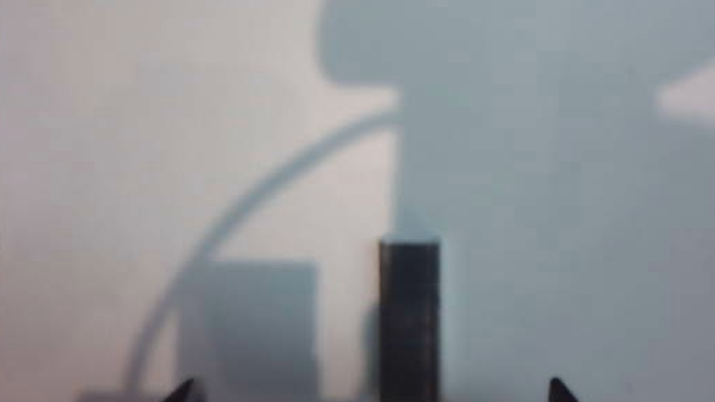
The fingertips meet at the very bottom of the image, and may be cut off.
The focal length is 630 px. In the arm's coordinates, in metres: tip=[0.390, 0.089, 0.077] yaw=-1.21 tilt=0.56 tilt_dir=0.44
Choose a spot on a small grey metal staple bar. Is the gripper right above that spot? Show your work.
Small grey metal staple bar: pixel (408, 321)
Spot straight below the gripper: (402, 327)
Error right in the image ≈ 0.001 m
Error up in the image ≈ 0.001 m
Image right, in the arm's axes = (cos(yaw), sin(yaw)) = (cos(-1.21), sin(-1.21)) = (0.353, -0.936)
Image up, in the arm's axes = (-sin(yaw), cos(yaw)) = (0.936, 0.353)
Move = error right · image right + error up · image up = 0.001 · (0.353, -0.936) + 0.001 · (0.936, 0.353) = (0.001, -0.001) m
Target = tip + move = (0.390, 0.089) + (0.001, -0.001) = (0.391, 0.088) m
Length of the move = √(0.001² + (-0.001)²) = 0.001 m
Lined up (within 0.02 m)? 0.001 < 0.02, so yes
